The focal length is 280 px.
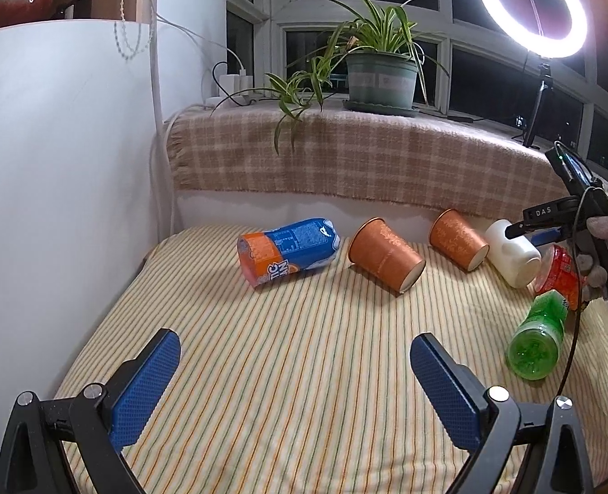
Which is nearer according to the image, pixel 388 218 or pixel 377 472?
pixel 377 472

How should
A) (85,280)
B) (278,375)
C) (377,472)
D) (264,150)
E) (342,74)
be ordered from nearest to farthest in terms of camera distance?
(377,472) → (278,375) → (85,280) → (264,150) → (342,74)

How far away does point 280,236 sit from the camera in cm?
33.3

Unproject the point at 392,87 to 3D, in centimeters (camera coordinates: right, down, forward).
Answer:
(15.7, -28.0, 41.4)

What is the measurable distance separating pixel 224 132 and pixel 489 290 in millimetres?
471

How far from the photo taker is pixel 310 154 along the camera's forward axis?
0.409 metres

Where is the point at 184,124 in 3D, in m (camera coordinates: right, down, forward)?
(-0.201, -0.211, 0.411)

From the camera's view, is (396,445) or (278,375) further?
(278,375)

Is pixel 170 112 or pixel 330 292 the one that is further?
pixel 170 112

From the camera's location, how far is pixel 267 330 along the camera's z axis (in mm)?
287

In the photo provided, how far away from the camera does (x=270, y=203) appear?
1.536ft

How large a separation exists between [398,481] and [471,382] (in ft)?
0.515

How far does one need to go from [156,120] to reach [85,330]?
36.6 cm

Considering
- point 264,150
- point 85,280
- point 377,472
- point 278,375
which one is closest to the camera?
point 377,472

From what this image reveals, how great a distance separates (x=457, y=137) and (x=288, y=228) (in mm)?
289

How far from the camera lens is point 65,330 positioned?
256 millimetres

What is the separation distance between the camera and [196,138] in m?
0.418

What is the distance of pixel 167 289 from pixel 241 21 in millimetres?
943

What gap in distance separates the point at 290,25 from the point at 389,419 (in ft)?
4.031

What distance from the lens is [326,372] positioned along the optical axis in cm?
24.3

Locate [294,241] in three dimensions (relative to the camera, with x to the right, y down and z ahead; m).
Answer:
(-0.011, -0.007, 0.336)

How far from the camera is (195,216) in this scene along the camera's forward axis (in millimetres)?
502

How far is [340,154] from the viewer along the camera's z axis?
15.83 inches
